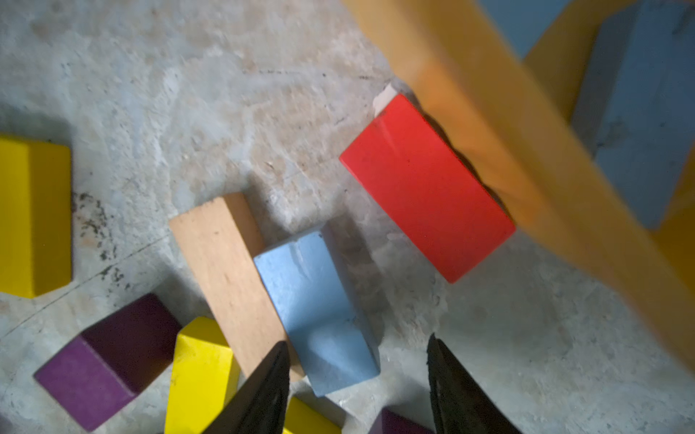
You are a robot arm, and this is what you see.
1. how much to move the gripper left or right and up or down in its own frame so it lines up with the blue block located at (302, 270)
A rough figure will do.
2 cm left, 3 cm up
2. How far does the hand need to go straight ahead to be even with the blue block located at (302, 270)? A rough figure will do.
1 cm
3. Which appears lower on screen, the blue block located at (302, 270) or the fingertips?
the fingertips
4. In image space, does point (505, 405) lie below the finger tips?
yes
